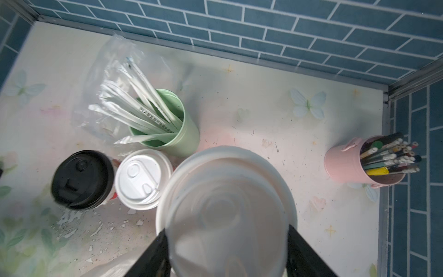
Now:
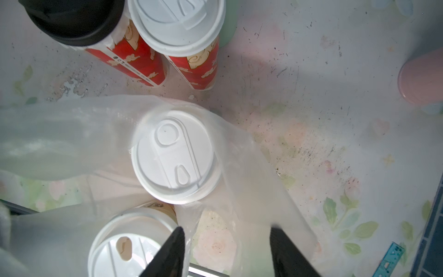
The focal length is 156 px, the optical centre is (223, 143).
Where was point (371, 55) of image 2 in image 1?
[300, 148]
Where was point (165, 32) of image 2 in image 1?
[136, 204]
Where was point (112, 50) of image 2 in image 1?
[106, 203]
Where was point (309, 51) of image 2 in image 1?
[255, 151]
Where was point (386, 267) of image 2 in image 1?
out of view
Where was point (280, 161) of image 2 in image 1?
hidden
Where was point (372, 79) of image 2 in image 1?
[305, 166]
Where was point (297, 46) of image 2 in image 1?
[245, 148]
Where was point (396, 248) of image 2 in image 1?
out of view
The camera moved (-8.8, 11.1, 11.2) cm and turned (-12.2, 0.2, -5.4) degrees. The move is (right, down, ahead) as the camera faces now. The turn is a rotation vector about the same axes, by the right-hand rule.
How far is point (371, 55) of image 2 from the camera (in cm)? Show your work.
Match in image 1: (300, 148)
Lens distortion: small, but non-square pixels can throw off triangulation
Depth by eye ≈ 31.9 cm
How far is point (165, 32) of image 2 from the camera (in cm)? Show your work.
Match in image 1: (136, 204)
Lens distortion: small, but non-square pixels can throw off triangulation
Depth by eye ≈ 13.5 cm
